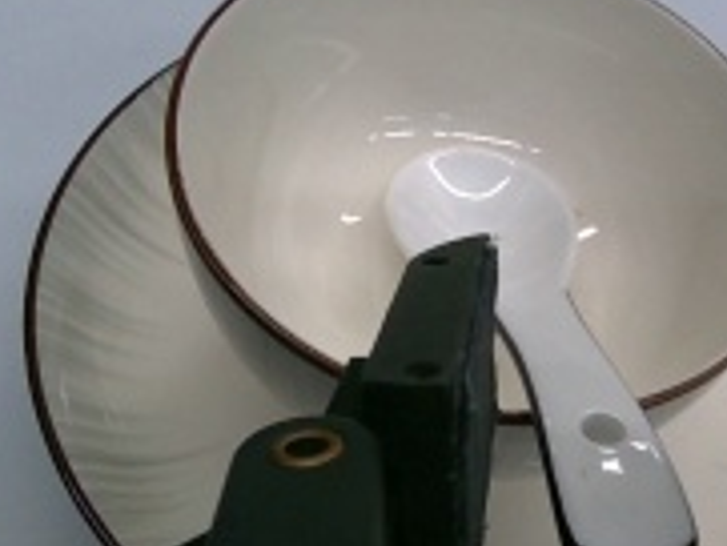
**Question:** Need depth of the bowl at column 295, row 154 from the camera.
A) 0.095 m
B) 0.195 m
**Answer:** B) 0.195 m

**Question:** How much greater is the camera distance to the spot at pixel column 596, row 174 than to the spot at pixel column 251, row 351?
A) 0.013 m
B) 0.054 m
C) 0.027 m
**Answer:** B) 0.054 m

**Question:** Need depth of the plate at column 118, row 359 from the camera.
A) 0.766 m
B) 0.187 m
C) 0.378 m
**Answer:** B) 0.187 m

**Question:** So how far away from us is the spot at pixel column 652, row 218 in this picture?
A) 0.186 m
B) 0.332 m
C) 0.590 m
D) 0.105 m
**Answer:** A) 0.186 m

**Question:** Can you tell how far the spot at pixel column 632, row 70 is from the camera?
A) 0.189 m
B) 0.111 m
**Answer:** A) 0.189 m

